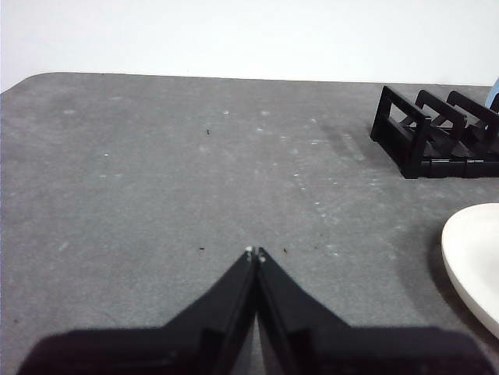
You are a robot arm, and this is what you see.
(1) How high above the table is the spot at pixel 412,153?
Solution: 3.1 cm
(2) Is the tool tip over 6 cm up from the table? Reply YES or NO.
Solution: YES
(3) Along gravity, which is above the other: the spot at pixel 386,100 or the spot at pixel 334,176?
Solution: the spot at pixel 386,100
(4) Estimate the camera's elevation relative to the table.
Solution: 21.4 cm
